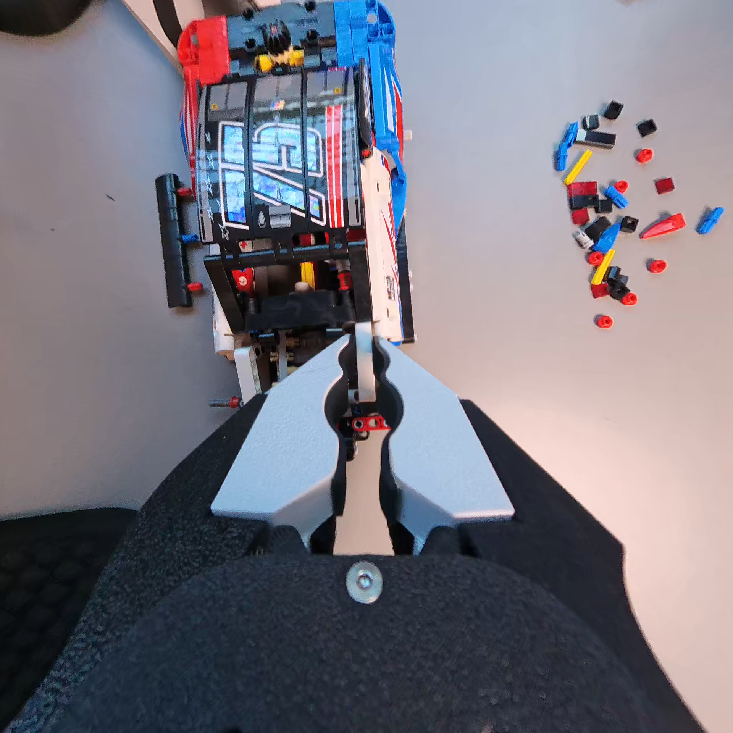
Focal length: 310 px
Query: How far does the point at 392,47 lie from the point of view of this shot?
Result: Approximately 16.9 cm.
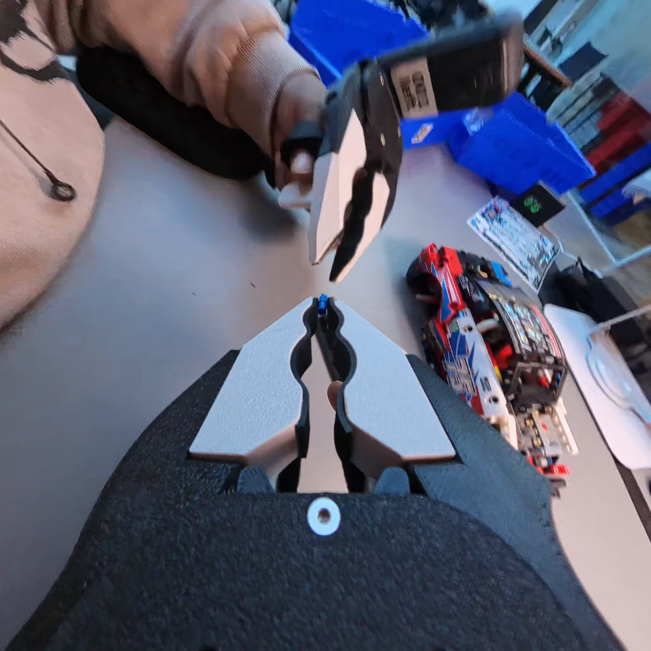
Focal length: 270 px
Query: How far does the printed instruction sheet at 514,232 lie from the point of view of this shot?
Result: Approximately 49.9 cm.
